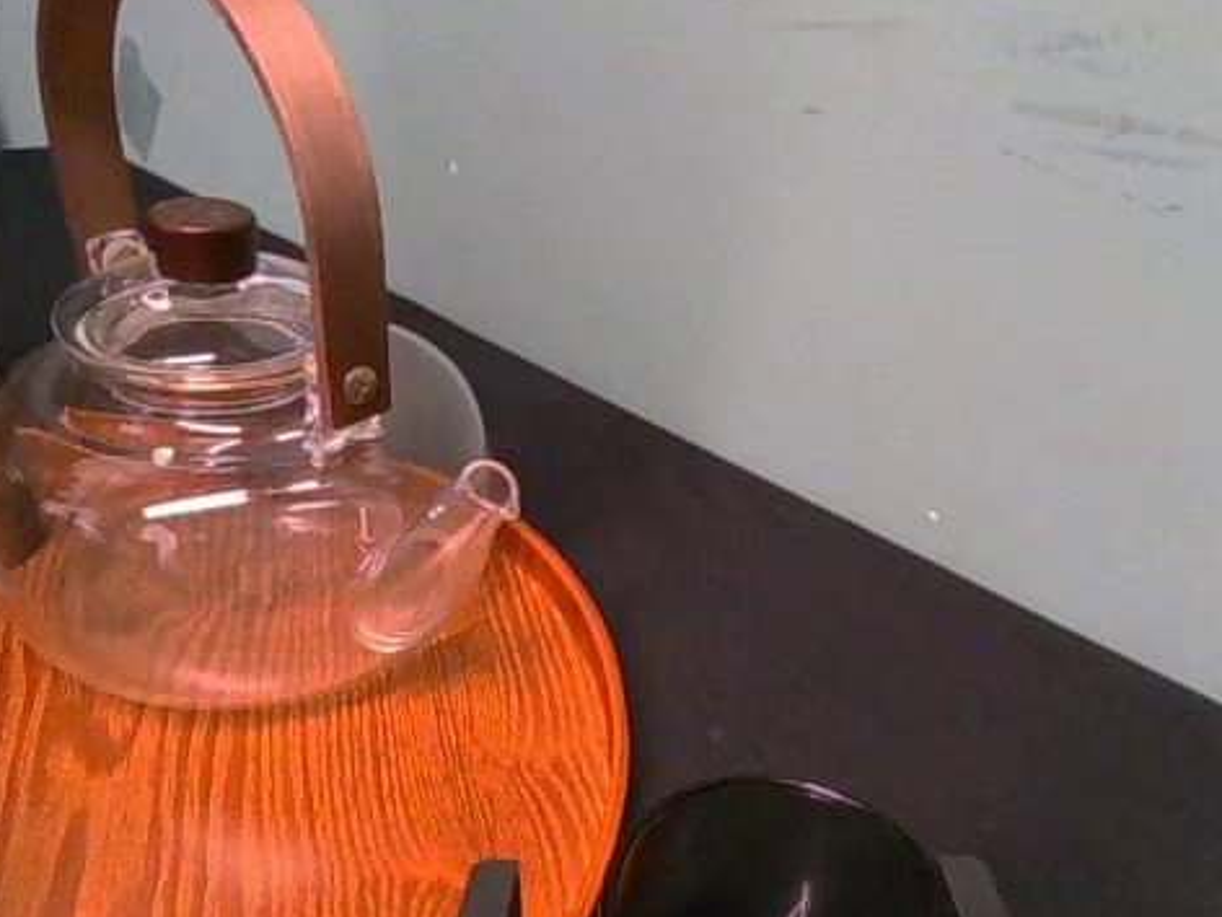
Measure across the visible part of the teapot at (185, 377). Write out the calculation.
Physical size ~ 18.6 cm
Edges: (39, 38), (320, 690)
Size in the image = sqrt((320 - 39)**2 + (690 - 38)**2) = 710 px
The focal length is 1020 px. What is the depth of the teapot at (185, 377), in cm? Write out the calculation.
Distance = focal length * physical size / size in the image = 1020 * 18.6 / 710 = 26.7 cm
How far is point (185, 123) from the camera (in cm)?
68.2
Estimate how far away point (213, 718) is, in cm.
28.3
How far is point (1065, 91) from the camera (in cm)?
31.5
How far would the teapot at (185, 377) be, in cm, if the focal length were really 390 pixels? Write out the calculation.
Distance = focal length * physical size / size in the image = 390 * 18.6 / 710 = 10.2 cm
